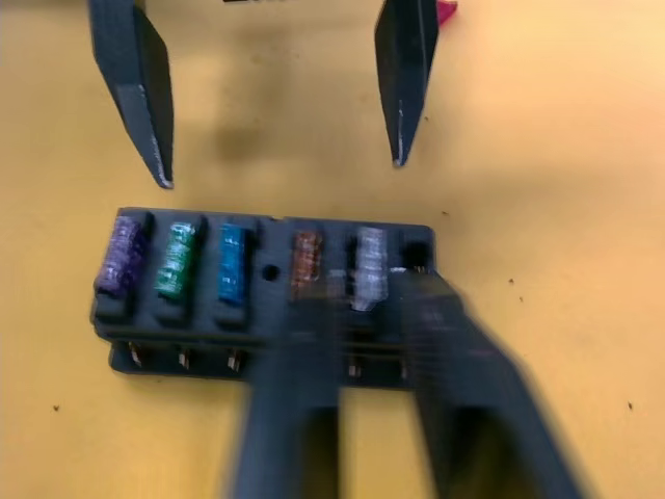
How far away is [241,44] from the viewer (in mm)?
179

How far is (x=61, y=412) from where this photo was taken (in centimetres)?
12.3

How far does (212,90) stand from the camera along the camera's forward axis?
0.171 metres

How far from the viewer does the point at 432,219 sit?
147mm

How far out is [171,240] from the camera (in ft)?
0.383

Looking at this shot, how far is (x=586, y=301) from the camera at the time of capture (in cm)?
13.6

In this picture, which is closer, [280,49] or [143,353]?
[143,353]

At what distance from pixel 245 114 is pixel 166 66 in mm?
37

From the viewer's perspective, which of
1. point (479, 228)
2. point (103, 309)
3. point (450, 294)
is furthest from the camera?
point (479, 228)

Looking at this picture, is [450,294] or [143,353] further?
[143,353]

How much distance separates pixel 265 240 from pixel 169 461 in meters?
0.070

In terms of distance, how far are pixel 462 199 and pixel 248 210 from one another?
7.8 cm

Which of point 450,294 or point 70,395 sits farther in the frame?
point 70,395

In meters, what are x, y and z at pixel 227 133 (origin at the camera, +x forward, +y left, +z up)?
(0.163, 0.044, 0.046)

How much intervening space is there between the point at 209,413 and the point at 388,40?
5.11 inches

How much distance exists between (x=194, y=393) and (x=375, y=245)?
72mm

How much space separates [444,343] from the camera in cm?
7.1

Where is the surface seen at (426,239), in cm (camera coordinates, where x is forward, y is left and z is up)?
(12.2, -2.7, 0.3)

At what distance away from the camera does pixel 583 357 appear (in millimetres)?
129

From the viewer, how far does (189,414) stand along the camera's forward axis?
0.404 feet

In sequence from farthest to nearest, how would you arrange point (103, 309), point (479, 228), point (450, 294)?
point (479, 228) > point (103, 309) > point (450, 294)

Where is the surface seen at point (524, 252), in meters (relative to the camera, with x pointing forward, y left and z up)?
(0.143, -0.065, -0.001)
